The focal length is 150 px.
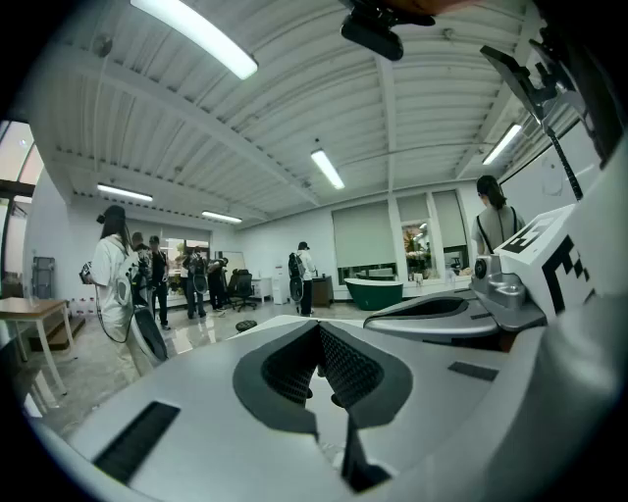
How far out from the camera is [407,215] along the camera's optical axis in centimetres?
329.9

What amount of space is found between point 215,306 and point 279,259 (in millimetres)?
2330

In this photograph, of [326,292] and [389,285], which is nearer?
[389,285]

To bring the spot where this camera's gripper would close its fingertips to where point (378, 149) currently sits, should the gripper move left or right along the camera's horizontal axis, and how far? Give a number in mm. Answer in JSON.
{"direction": "right", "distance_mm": 1059}

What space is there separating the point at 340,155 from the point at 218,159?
2.081 meters

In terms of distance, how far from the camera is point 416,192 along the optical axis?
10.431 feet

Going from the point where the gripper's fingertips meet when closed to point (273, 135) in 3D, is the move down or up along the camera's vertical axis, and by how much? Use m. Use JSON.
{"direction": "up", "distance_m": 1.647}

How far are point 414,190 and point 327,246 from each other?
2733 mm

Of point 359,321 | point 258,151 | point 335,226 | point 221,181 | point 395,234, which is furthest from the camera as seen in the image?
point 335,226

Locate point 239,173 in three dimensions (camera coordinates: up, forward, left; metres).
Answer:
(1.442, 2.455, 1.436)

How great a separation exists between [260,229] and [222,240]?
1.478 m

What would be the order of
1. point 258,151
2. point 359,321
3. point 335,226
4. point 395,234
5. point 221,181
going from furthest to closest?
point 335,226 → point 395,234 → point 221,181 → point 258,151 → point 359,321

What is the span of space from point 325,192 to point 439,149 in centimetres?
270.3

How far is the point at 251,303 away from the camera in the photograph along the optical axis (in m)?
3.988

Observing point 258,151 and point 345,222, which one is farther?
point 345,222

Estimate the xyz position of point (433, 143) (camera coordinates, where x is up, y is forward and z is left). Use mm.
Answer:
(1829, 1837, -2029)

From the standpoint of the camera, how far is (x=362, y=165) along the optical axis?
2.624 m

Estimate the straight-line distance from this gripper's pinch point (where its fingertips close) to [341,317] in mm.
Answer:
2961

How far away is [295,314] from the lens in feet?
10.218

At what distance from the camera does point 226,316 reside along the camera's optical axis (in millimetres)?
2998

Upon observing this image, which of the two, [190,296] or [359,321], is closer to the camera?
[359,321]

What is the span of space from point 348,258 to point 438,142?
323.0 cm

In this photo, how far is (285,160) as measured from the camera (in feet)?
7.637

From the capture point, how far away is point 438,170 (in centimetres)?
258.7

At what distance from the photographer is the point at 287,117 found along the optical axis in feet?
4.819

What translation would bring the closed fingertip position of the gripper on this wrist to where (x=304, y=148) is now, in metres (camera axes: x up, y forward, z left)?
(1.652, 1.980, 0.185)

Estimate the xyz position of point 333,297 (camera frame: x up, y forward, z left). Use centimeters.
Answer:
(-129.0, 380.4, -45.8)
